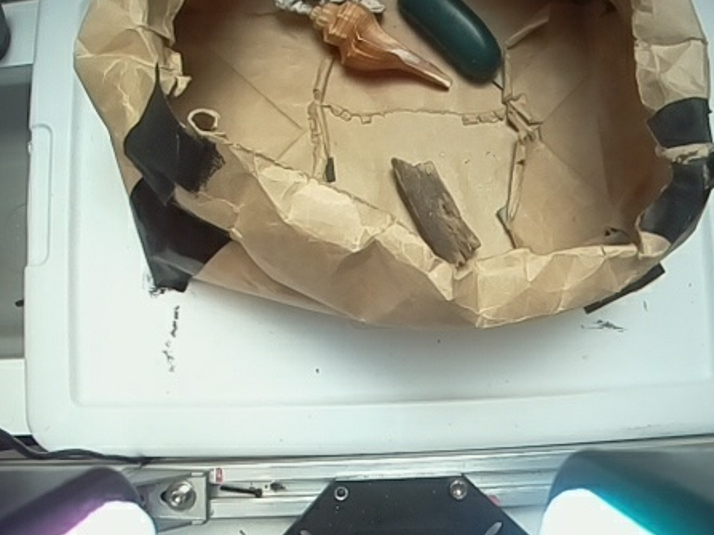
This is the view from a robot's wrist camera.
depth to the chip seen at (432, 208): 29.2 cm
real distance the seashell seen at (366, 35) to the green case seen at (449, 26): 4.7 cm
straight-line distance the surface at (599, 318) to the chip seen at (432, 208): 11.2 cm
the seashell seen at (366, 35) depth (from camera): 29.6 cm
the green case seen at (449, 26) camera distance: 30.3 cm
the surface at (85, 3) depth from viewpoint: 31.5 cm
